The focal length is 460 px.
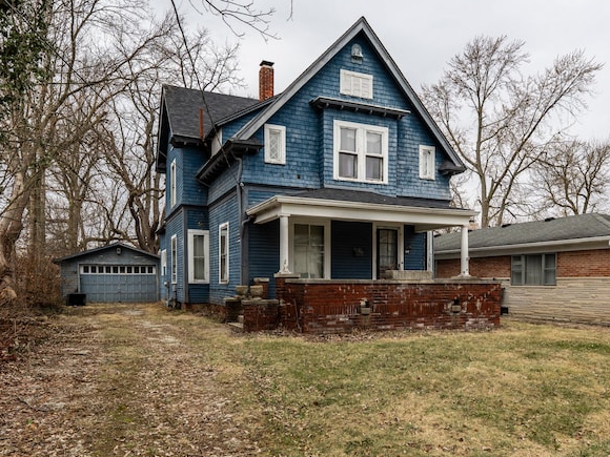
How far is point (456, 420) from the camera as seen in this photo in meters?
4.72

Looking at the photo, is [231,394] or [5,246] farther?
[5,246]

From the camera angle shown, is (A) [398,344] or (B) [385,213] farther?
(B) [385,213]

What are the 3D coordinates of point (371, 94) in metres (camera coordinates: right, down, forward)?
(2.11, -4.26, 14.49)

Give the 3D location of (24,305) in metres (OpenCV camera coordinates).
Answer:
(-8.14, 2.23, 13.13)

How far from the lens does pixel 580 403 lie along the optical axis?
5.31m

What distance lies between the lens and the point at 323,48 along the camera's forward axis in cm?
1433

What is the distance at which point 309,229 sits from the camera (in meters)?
13.3

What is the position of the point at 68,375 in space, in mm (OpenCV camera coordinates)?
(-3384, 2110, 6474)

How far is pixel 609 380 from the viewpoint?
6346 mm

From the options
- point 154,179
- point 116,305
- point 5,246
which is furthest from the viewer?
point 154,179

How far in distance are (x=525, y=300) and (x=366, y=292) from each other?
8.33 metres

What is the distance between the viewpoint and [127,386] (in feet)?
19.5

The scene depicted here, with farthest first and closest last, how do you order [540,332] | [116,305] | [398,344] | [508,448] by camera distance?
[116,305]
[540,332]
[398,344]
[508,448]

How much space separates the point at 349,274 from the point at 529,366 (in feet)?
23.3

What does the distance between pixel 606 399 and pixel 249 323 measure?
23.3 feet

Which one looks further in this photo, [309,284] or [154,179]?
[154,179]

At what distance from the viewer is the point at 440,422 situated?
466 cm

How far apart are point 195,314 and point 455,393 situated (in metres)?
11.2

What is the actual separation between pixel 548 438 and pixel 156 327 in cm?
996

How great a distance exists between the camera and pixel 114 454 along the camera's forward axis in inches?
154

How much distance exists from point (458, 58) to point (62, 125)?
2409 centimetres

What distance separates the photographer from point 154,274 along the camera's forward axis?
23.8 m
